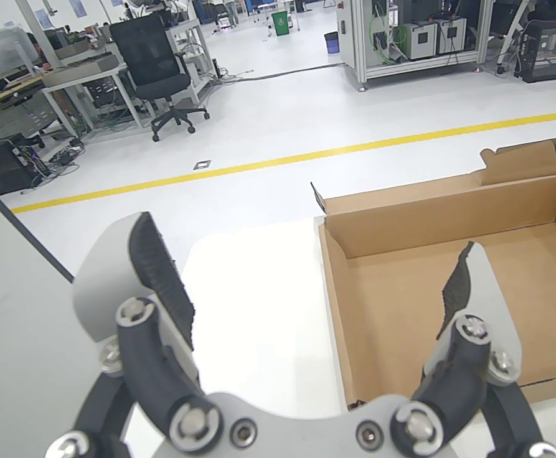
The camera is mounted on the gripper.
**What's the as-the-crow-flies distance from pixel 1,4 to pixel 390,24?
A. 24.0 feet
B. 15.9 feet**
B

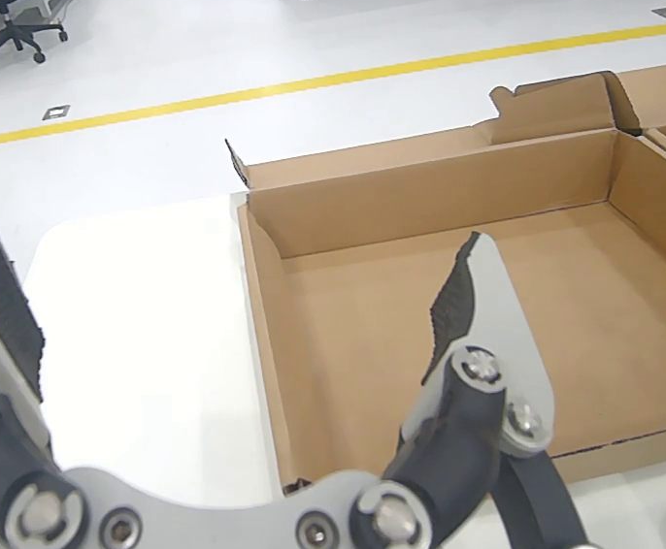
**What's the as-the-crow-flies distance from pixel 661,92 to pixel 46,164?
A. 6.3 feet
B. 3.9 feet**
A

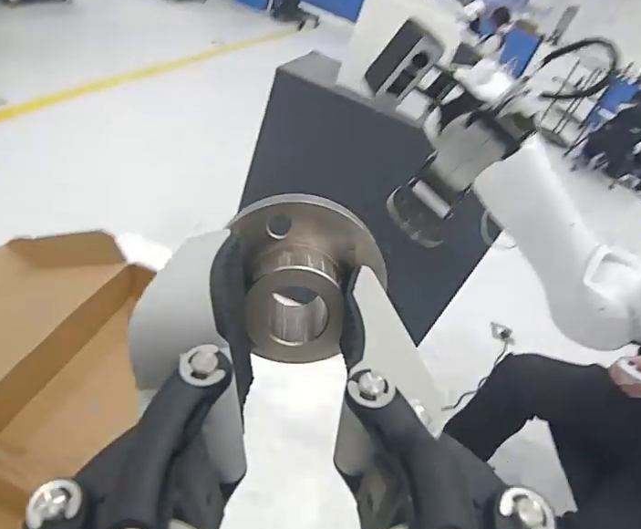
**What's the as-the-crow-flies distance from pixel 511,468 to pixel 208,76?
A. 18.8 feet
B. 29.5 feet
C. 11.9 feet
D. 7.6 feet**
C

